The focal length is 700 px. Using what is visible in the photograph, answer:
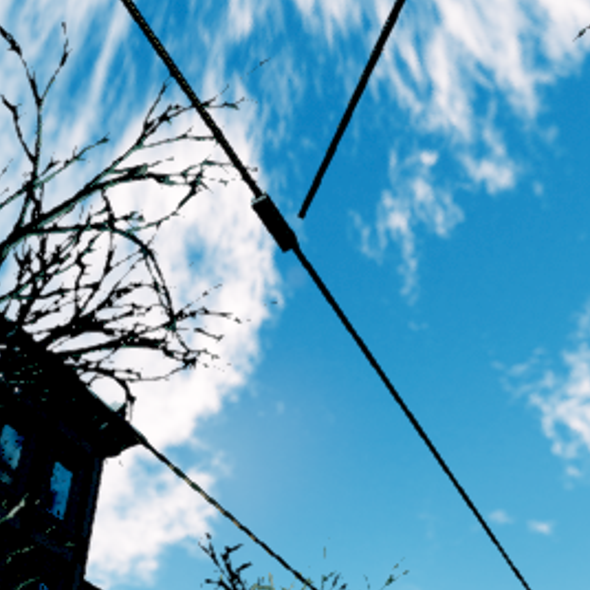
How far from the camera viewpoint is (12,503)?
13436 mm

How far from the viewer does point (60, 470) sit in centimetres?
1551

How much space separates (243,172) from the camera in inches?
105

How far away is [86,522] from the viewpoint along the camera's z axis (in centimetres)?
1526

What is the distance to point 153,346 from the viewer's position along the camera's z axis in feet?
27.5

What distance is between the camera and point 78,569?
1432 centimetres

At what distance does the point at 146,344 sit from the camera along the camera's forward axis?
27.3 ft

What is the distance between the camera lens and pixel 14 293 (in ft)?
25.0
